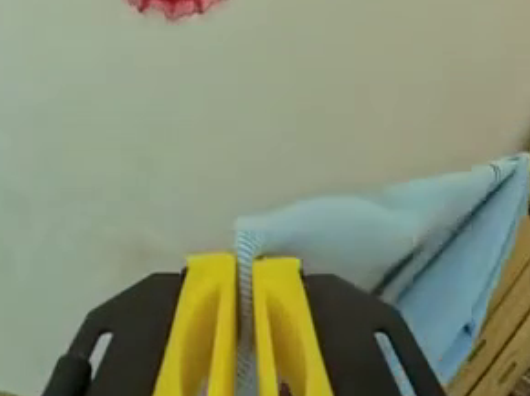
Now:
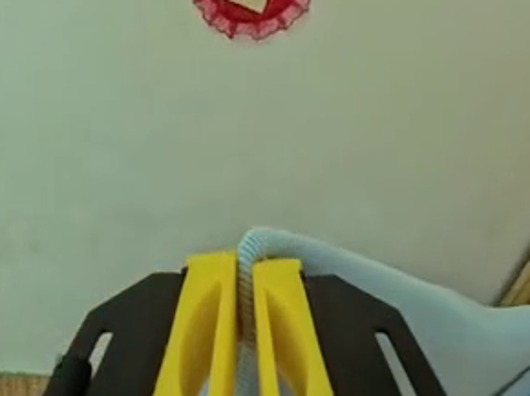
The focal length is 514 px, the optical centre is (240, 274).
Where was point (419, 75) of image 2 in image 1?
[334, 88]
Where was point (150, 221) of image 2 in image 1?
[26, 200]
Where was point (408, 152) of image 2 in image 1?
[314, 168]
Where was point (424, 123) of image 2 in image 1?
[335, 140]
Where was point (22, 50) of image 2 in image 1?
out of view
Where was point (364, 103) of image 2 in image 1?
[273, 107]
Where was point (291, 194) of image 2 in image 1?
[184, 194]
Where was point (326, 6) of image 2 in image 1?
out of view
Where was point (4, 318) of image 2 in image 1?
out of view
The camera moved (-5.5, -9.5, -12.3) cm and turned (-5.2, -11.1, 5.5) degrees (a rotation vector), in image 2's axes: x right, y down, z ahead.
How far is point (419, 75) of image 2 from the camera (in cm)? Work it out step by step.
In image 1: (334, 88)
Lens distortion: too large to triangulate
Depth by eye ≈ 132.8 cm
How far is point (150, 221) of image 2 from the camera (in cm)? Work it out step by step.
In image 1: (26, 200)
Lens distortion: too large to triangulate
Depth by eye ≈ 123.9 cm
